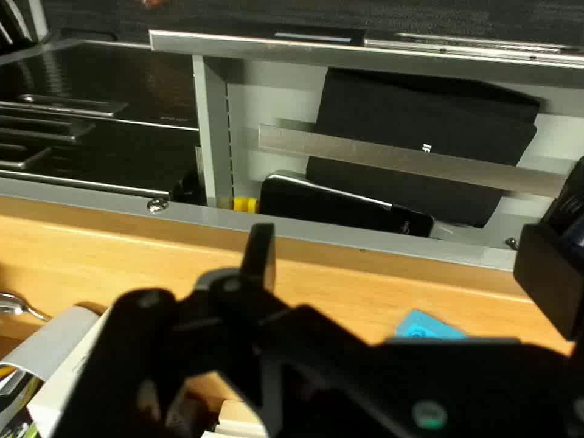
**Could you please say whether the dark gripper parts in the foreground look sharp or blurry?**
Blurry

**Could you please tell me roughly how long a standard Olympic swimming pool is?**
50 metres

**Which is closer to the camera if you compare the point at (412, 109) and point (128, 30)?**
point at (412, 109)

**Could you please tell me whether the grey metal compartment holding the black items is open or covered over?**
It's open

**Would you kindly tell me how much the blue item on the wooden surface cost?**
I can't tell its price from the photo.

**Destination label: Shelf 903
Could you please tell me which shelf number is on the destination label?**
Shelf 903

